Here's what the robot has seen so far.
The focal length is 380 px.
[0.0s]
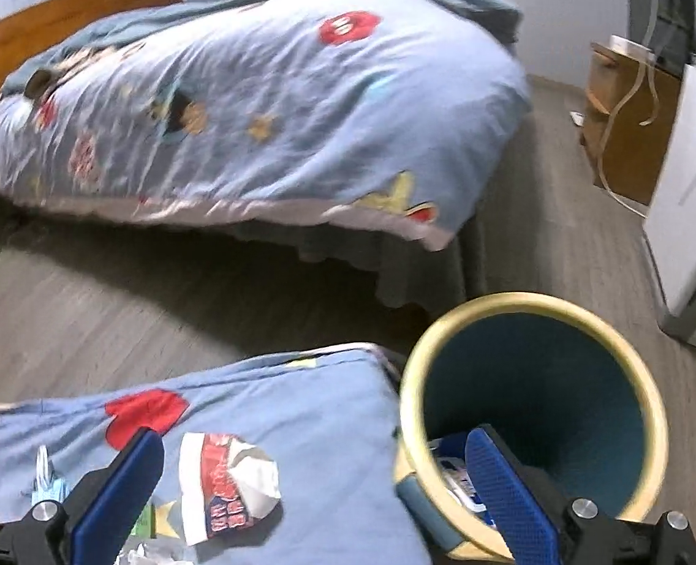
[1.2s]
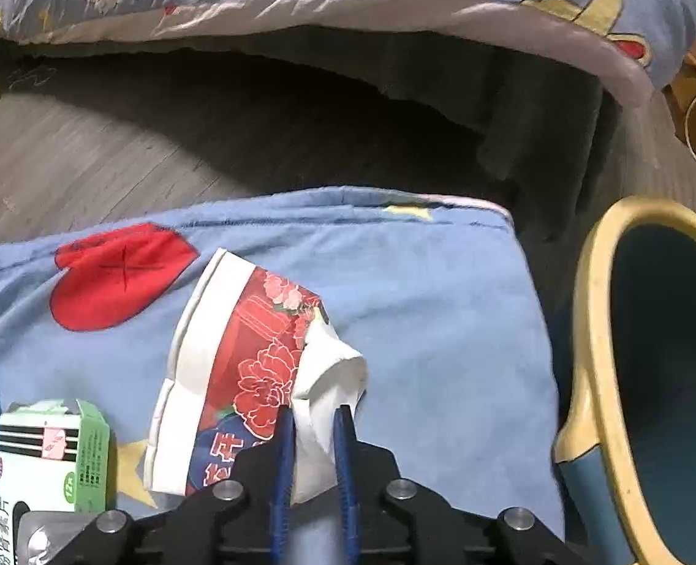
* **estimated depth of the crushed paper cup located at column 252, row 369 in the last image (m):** 0.13
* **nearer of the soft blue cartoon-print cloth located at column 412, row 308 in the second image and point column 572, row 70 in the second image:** soft blue cartoon-print cloth located at column 412, row 308 in the second image
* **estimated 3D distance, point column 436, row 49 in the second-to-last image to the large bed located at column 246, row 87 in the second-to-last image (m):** 0.26
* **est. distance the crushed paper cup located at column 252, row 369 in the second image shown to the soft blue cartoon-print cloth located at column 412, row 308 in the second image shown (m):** 0.08
